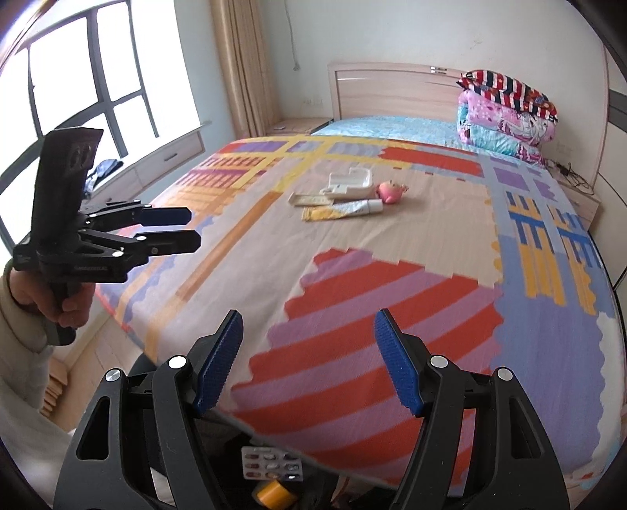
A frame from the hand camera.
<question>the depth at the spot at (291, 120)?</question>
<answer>about 203cm</answer>
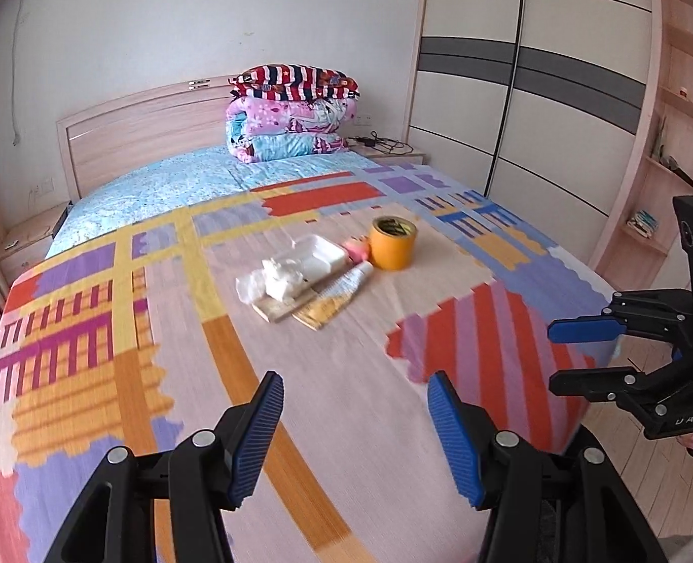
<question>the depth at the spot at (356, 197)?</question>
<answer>about 46cm</answer>
